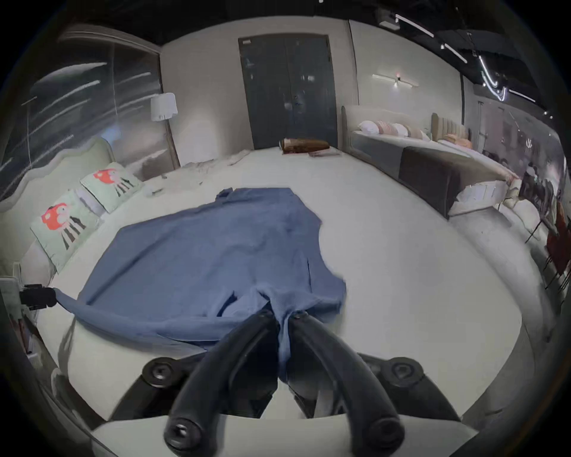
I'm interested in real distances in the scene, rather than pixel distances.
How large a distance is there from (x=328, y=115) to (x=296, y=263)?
9.792 ft

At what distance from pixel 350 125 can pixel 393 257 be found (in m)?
2.803

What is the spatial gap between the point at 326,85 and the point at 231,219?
2.991 meters

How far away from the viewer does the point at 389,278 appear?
0.219 meters

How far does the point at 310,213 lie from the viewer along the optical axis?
1.228ft

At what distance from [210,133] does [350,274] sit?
115.16 inches

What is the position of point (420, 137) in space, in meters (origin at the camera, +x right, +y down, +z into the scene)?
(2.336, -1.604, 2.026)

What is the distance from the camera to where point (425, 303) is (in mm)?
172

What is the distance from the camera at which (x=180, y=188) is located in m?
0.682

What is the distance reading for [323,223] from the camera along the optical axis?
0.346 metres

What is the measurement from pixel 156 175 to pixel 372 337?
8.875ft

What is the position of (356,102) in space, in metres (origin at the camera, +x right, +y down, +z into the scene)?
(1.232, -2.205, 2.231)

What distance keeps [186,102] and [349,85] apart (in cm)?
271.6

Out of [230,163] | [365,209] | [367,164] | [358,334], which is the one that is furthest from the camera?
[230,163]

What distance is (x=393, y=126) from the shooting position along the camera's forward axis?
2.032 meters

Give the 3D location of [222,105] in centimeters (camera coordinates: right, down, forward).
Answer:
(-98.8, -194.7, 207.6)

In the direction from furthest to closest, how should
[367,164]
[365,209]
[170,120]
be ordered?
1. [170,120]
2. [367,164]
3. [365,209]

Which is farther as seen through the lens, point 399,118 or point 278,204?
point 399,118

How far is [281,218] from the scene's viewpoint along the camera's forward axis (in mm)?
361

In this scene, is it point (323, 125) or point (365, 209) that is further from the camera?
point (323, 125)

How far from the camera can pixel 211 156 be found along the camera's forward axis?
2.501 meters

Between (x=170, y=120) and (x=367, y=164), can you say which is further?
(x=170, y=120)

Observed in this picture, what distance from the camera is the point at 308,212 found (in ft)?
1.235
